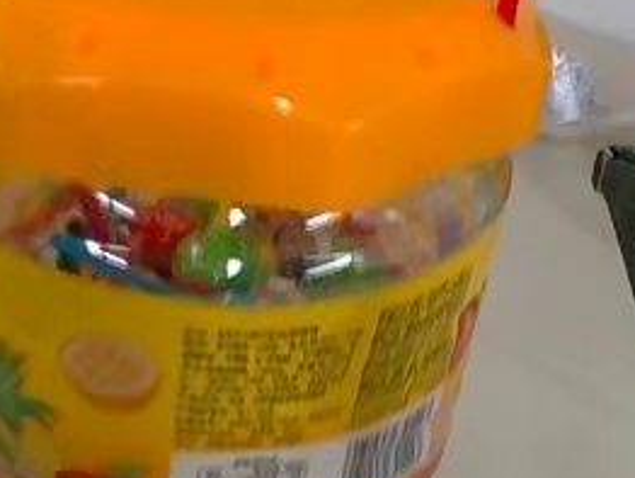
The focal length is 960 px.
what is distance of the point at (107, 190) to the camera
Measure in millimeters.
159 millimeters.
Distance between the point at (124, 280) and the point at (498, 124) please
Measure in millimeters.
75 millimeters.
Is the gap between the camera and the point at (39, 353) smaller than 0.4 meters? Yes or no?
Yes.
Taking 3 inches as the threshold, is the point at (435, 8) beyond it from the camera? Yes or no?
Yes.
